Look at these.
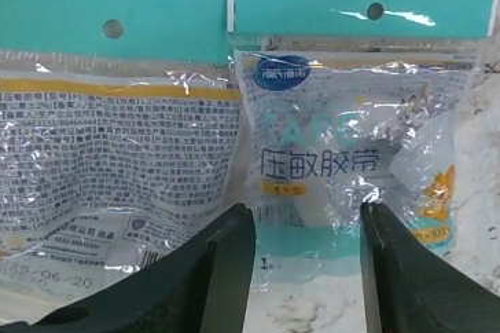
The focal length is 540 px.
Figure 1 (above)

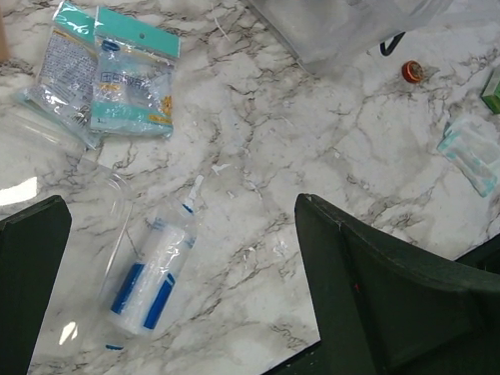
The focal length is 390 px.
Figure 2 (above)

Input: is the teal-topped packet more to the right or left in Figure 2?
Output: left
